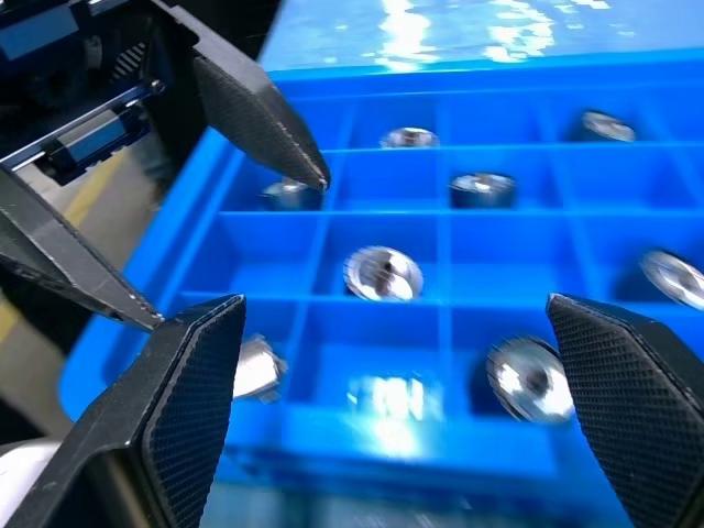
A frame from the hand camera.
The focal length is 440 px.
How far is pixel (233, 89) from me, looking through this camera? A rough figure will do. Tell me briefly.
The depth is 119 mm.

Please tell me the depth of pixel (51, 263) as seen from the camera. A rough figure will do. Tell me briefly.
Roughly 91 mm.

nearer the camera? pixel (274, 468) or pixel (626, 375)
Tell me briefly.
Pixel (626, 375) is nearer the lens.

